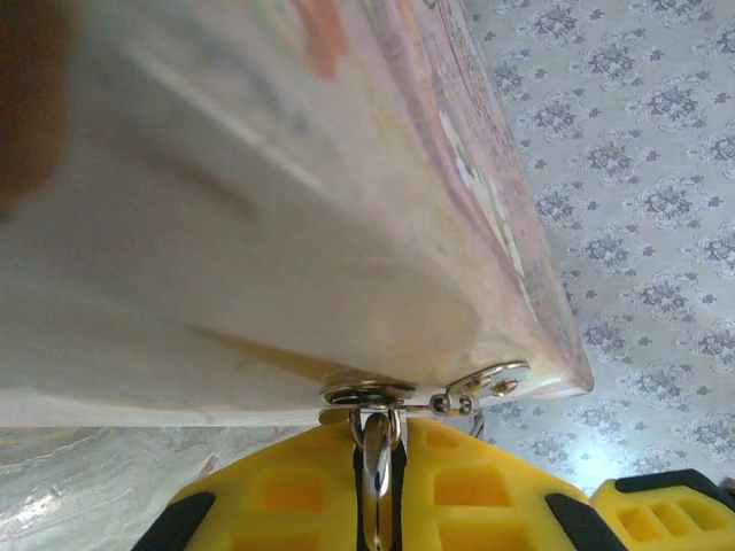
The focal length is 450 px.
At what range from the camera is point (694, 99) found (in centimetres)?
51.7

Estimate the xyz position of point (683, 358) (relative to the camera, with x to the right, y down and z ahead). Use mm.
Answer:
(389, 103, 558)

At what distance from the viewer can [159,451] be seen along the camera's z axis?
175mm

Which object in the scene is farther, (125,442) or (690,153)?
(690,153)

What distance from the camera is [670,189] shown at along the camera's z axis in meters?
0.54

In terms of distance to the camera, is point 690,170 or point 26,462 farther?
point 690,170

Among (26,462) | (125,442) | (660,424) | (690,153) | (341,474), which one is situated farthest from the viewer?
(660,424)

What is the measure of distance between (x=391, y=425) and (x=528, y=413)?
643mm

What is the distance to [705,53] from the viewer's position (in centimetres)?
50.7

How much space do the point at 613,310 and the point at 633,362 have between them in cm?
7.2

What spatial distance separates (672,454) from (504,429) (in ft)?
0.70

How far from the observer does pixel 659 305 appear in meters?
0.56

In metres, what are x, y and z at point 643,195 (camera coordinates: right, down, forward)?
(0.335, -0.100, 0.553)

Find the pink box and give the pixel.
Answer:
[265,207]

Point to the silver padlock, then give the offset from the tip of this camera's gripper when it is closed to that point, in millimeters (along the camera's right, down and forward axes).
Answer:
[379, 464], offset (0, -5, -22)

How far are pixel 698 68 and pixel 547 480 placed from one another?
0.63 metres

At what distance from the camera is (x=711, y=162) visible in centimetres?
51.8

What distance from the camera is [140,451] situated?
6.60 inches

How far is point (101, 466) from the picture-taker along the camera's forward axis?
0.507 ft
